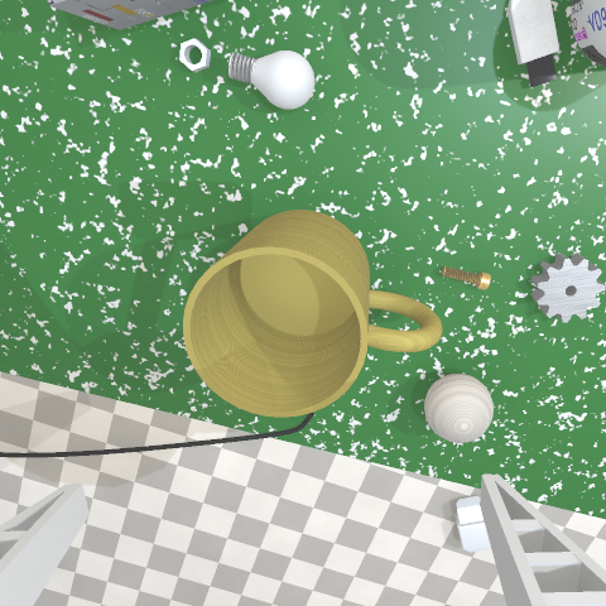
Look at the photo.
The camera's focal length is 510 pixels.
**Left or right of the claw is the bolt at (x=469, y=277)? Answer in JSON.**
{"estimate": "right"}

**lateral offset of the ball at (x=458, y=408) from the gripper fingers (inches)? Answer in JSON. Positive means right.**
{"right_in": 2.8}

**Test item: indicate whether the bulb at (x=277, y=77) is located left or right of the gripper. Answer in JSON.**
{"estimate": "left"}

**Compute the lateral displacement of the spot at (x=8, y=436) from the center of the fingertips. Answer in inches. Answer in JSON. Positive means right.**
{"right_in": -8.4}

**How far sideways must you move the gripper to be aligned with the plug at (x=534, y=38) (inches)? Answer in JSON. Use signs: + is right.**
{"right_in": 4.0}

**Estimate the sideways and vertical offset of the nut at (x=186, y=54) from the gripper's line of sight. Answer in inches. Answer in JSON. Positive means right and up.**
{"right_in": -2.7, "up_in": 4.7}

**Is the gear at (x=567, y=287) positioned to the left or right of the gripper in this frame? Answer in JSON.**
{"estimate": "right"}

